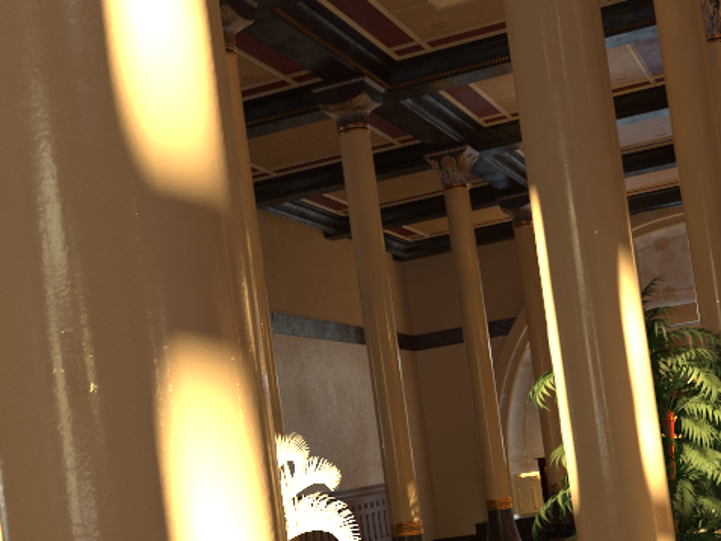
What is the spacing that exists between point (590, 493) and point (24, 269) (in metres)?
3.47

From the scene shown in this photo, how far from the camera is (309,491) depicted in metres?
21.3

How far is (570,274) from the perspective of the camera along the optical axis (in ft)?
15.6

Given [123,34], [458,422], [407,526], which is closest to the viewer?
[123,34]

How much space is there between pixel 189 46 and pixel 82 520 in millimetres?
573

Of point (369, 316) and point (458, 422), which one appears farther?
point (458, 422)

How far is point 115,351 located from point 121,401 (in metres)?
0.06

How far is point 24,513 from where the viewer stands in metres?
1.48

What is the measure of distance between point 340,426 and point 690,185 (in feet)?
45.0

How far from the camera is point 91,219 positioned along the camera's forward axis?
4.91ft

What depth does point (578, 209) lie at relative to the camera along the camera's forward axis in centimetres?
476

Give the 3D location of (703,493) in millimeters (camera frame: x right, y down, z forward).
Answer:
(1522, 978, 5688)

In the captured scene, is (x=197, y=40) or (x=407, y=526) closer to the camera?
(x=197, y=40)

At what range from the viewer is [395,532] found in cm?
1430

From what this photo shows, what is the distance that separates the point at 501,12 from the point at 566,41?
32.3 feet

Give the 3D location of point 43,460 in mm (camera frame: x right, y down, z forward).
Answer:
(-355, 215, 1472)

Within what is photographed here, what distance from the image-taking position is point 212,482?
149 cm

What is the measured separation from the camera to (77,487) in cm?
145

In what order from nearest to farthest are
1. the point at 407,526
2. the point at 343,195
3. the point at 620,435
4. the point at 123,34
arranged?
the point at 123,34 < the point at 620,435 < the point at 407,526 < the point at 343,195

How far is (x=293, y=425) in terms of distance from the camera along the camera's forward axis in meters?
21.3

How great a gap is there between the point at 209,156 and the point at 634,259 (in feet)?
11.3

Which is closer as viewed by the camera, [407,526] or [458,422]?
[407,526]

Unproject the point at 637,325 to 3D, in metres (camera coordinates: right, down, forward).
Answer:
(1.00, 0.20, 4.74)
